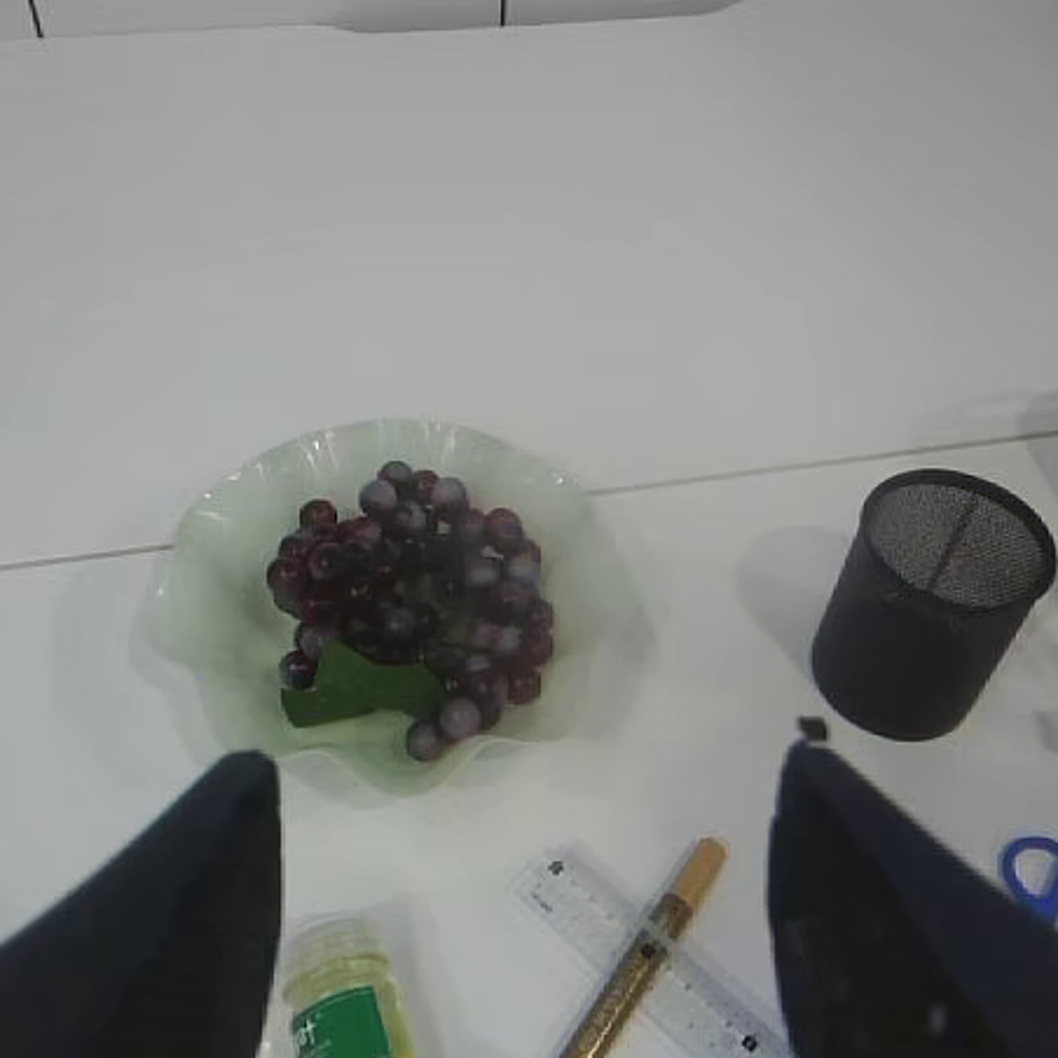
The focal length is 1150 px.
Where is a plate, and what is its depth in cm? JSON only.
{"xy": [214, 621], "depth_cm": 54.2}
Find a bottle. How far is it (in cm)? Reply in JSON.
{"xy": [354, 1052], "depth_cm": 40.0}
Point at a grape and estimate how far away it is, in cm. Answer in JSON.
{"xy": [459, 719], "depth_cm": 50.6}
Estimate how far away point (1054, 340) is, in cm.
75.7
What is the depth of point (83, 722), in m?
0.543
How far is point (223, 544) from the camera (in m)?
0.563
